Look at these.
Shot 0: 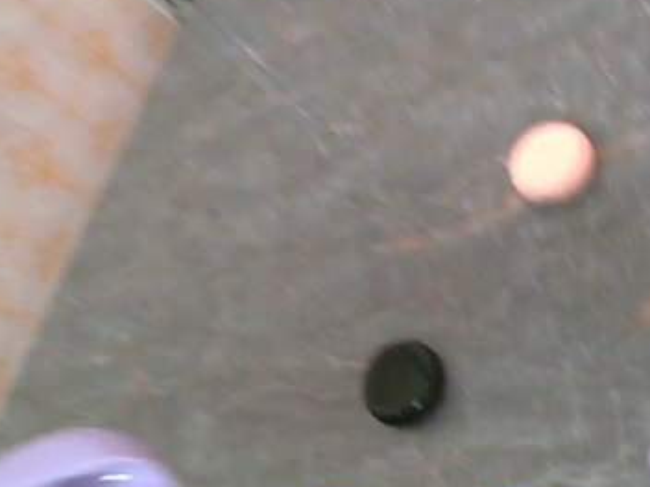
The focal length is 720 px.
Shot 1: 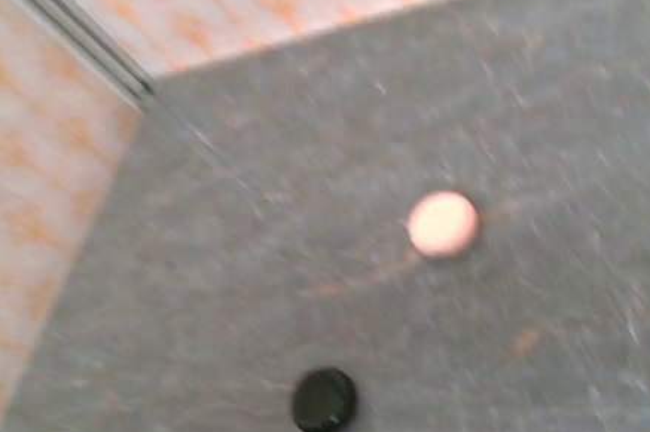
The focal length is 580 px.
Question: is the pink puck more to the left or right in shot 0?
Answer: Right

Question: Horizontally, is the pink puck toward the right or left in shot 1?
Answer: Right

